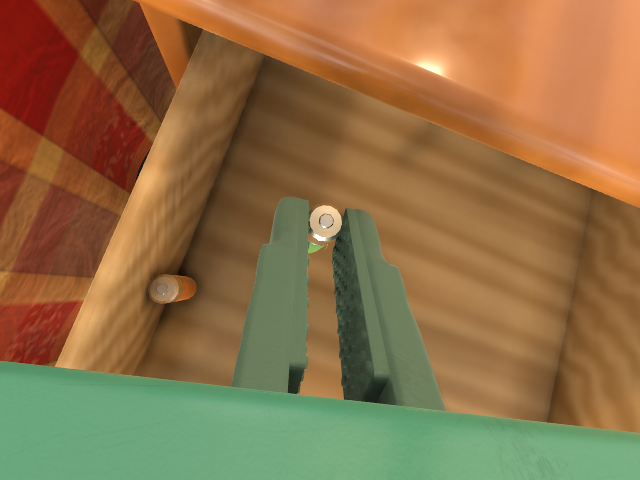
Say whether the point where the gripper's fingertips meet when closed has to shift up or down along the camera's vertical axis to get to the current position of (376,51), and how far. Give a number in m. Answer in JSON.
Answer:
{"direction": "up", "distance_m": 0.043}

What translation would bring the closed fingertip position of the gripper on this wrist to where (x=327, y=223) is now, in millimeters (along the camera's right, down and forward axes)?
(3, 8, -25)

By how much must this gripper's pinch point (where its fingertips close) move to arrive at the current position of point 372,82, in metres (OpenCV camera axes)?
(0.016, -0.035, -0.037)

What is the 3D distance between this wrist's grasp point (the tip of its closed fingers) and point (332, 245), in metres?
0.088

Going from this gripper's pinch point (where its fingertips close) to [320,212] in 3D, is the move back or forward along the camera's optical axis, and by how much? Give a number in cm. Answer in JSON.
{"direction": "back", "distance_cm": 2.3}

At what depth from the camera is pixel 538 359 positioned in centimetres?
24.6

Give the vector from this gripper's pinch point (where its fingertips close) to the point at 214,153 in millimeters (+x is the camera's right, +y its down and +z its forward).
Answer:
(-61, -36, 55)

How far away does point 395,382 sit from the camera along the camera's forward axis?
0.221 ft

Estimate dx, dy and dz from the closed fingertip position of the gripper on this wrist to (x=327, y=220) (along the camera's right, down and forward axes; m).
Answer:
(0.003, 0.007, -0.024)

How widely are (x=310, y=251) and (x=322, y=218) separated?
4.1cm

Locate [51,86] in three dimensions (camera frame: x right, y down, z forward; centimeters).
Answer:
(-33.5, -19.1, 43.5)

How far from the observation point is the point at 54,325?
623mm

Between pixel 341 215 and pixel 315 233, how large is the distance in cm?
1.2

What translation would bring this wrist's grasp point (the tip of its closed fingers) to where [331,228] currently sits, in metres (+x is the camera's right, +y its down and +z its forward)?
(0.004, 0.009, -0.023)

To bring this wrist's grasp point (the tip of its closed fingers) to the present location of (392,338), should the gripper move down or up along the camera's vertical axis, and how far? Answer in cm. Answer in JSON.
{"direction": "down", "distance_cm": 3.5}

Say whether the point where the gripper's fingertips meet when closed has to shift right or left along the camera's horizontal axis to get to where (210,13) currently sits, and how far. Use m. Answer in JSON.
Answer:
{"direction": "left", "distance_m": 0.032}

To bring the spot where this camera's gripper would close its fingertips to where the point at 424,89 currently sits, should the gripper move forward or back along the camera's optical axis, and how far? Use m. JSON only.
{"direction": "back", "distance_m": 0.038}

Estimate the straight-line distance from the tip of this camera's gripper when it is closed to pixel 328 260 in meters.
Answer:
0.088

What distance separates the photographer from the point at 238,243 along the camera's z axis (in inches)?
8.72
